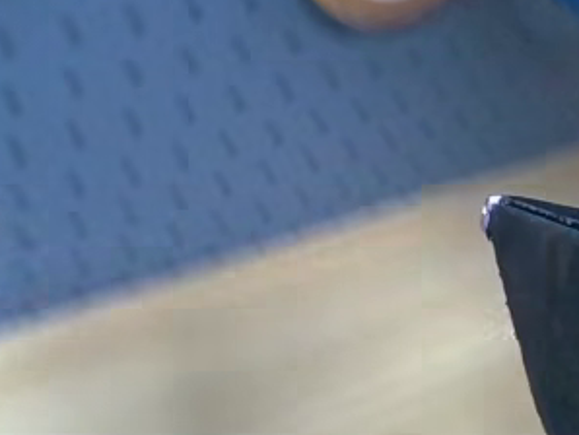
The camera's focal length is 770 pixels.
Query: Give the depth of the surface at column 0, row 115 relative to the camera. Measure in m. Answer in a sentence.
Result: The distance from the camera to the surface at column 0, row 115 is 0.26 m.
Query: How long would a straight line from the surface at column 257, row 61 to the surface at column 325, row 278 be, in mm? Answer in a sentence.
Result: The straight-line distance between the surface at column 257, row 61 and the surface at column 325, row 278 is 132 mm.
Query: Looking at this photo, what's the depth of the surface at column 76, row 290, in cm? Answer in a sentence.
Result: The estimated depth of the surface at column 76, row 290 from the camera is 35 cm.
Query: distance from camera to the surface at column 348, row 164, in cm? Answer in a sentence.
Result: The depth of the surface at column 348, row 164 is 39 cm.
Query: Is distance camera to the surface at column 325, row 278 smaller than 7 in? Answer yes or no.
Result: No
